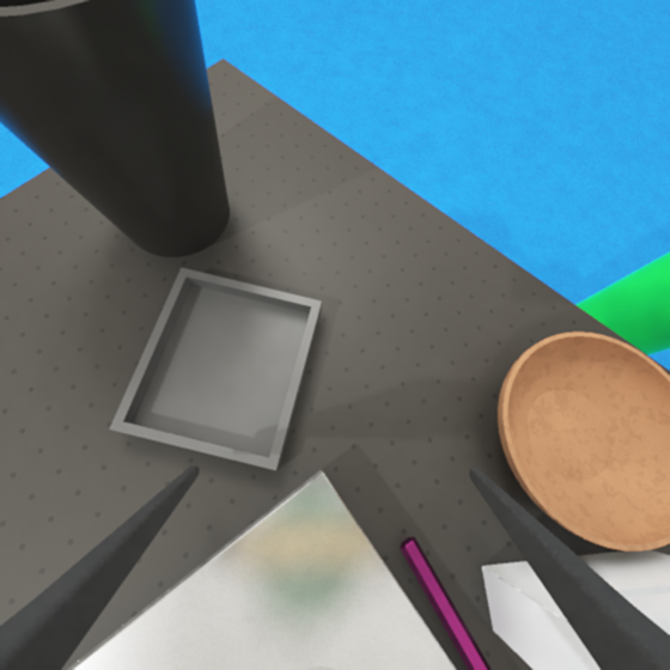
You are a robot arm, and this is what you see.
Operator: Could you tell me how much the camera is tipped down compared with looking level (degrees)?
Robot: 70 degrees
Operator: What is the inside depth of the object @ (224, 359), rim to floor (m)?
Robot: 0.009 m
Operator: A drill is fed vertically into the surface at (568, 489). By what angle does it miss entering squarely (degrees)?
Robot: 25 degrees
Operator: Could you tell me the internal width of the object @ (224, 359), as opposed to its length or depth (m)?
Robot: 0.061 m
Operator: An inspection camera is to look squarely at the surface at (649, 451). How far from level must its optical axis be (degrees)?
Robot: 56 degrees
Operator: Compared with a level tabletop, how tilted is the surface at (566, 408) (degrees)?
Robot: 0 degrees
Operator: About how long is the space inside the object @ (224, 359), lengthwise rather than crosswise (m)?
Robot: 0.068 m
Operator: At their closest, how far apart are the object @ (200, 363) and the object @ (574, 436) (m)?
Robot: 0.084 m
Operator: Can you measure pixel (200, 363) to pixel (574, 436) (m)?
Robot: 0.176 m
